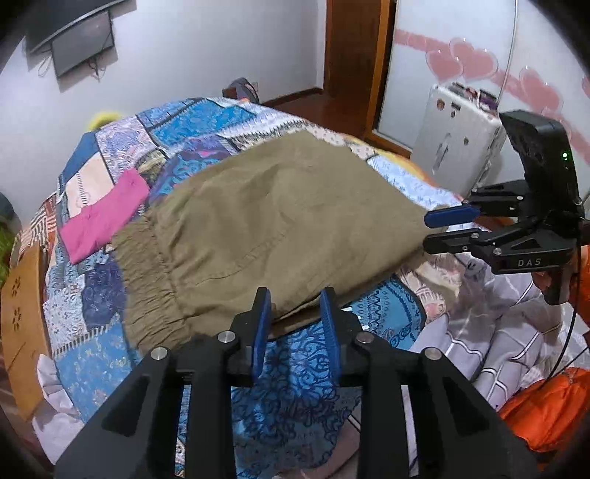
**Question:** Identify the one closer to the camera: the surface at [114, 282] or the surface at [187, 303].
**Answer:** surface at [187, 303]

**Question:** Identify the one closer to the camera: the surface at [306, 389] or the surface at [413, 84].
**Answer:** surface at [306, 389]

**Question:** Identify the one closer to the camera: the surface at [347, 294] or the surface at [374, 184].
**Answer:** surface at [347, 294]

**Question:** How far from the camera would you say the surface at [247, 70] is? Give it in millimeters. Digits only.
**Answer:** 1463

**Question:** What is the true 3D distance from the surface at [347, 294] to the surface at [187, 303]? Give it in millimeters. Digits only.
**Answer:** 120

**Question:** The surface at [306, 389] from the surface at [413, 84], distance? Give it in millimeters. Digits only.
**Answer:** 1480

